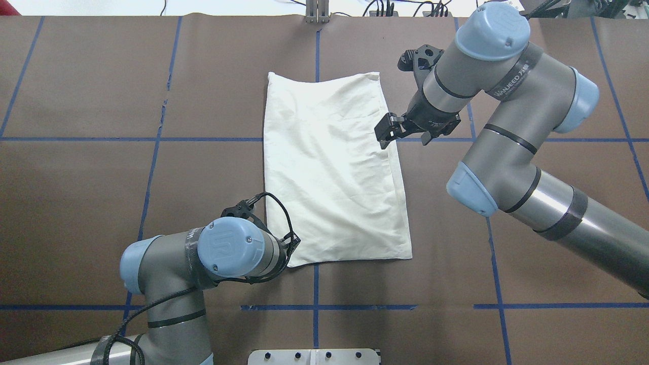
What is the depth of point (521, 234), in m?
0.818
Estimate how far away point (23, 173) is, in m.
0.855
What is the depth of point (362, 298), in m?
0.765
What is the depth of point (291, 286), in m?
0.770
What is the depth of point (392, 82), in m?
0.968
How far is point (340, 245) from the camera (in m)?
0.784
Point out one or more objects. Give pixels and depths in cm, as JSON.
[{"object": "black cables on back desk", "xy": [382, 6], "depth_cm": 113.8}]
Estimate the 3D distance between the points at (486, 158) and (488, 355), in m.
0.483
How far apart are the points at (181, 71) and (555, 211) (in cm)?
92.3
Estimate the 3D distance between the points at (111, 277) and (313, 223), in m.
0.453
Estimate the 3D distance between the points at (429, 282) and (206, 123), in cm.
66.4
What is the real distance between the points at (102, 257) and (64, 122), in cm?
38.0
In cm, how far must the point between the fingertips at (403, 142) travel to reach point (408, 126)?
9.2
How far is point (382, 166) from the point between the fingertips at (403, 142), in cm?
14.9
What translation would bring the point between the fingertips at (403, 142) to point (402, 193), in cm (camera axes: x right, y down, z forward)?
2.3, 10.7, 11.7
